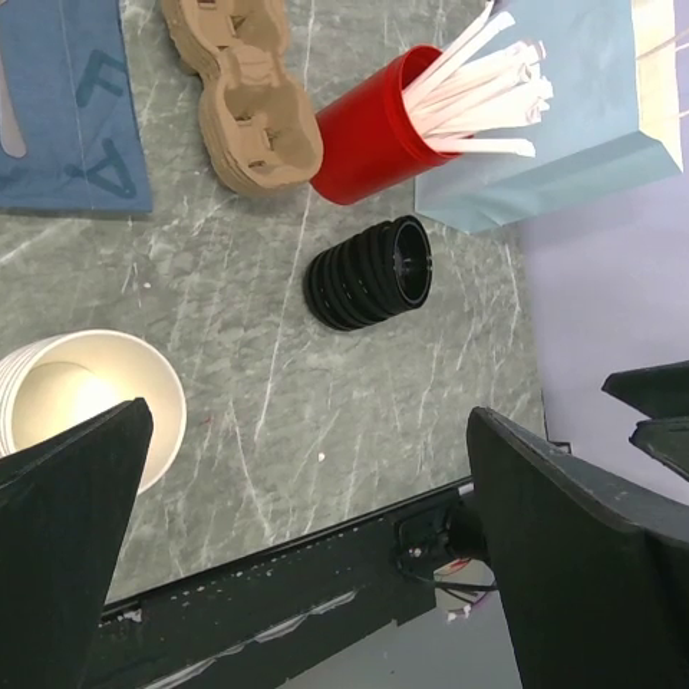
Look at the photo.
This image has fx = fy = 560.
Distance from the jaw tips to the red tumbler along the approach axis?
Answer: 0.404 m
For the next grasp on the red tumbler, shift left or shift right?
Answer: right
